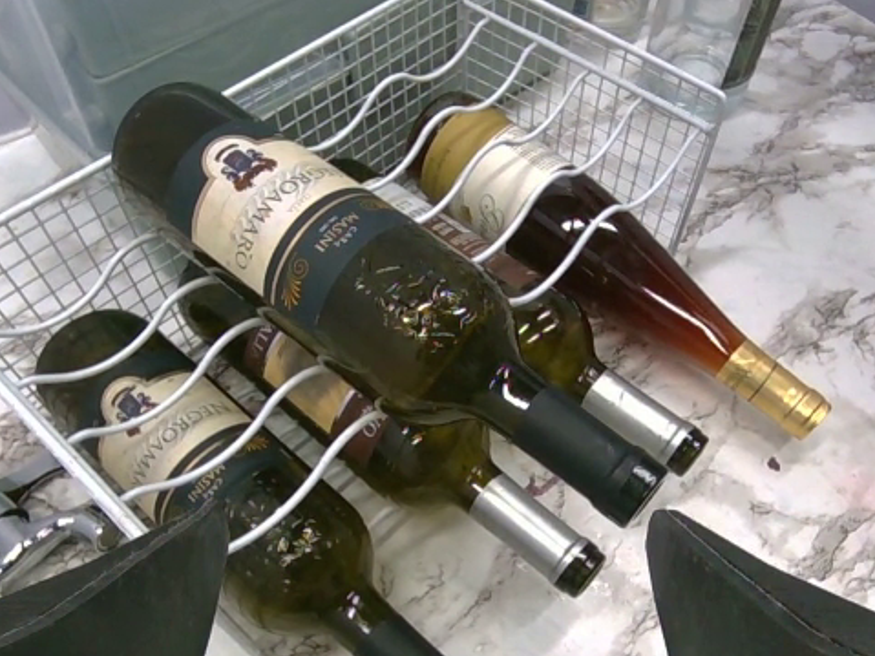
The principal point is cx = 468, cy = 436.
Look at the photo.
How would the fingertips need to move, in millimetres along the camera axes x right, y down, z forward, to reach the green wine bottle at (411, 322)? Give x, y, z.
(-15, -63, 131)
